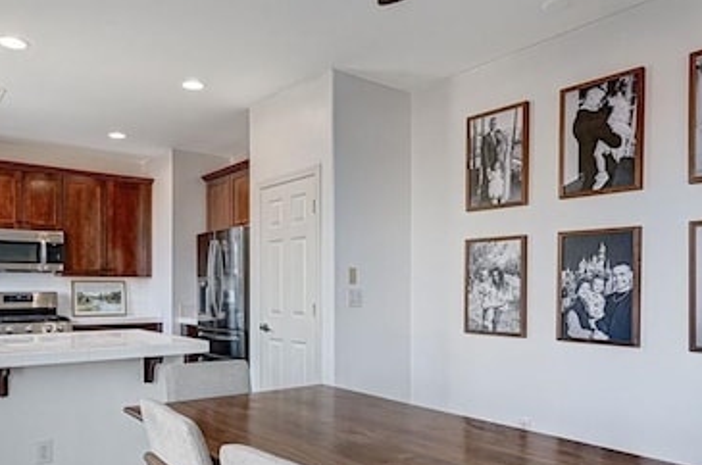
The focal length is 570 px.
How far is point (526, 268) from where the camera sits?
3.48m

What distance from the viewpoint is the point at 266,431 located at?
1700 mm

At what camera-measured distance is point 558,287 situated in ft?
10.9

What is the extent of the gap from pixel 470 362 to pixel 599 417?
830 millimetres

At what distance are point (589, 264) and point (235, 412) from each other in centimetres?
214

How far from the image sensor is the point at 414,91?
4.21 meters

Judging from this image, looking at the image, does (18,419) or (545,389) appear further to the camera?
(545,389)

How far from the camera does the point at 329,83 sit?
3.78 meters

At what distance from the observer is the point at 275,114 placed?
4.25 meters

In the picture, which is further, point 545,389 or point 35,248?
point 35,248

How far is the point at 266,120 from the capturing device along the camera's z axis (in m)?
4.35

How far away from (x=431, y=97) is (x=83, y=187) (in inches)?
143

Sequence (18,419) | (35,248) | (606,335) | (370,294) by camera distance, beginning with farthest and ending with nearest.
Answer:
(35,248)
(370,294)
(606,335)
(18,419)

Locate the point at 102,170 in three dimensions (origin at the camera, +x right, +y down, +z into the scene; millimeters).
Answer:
(-2769, -687, 6176)

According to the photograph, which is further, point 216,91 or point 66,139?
point 66,139

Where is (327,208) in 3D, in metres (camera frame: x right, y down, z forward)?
(-0.16, -0.14, 3.71)

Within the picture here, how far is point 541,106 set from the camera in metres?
3.51

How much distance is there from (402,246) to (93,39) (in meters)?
2.33

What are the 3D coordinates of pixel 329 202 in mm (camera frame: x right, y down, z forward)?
(-149, -180, 3700)

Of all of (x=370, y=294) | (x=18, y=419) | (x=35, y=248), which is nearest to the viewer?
(x=18, y=419)

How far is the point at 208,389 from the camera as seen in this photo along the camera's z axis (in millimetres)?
2293

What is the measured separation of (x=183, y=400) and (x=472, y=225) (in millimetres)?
2254

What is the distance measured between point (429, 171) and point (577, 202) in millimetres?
1064
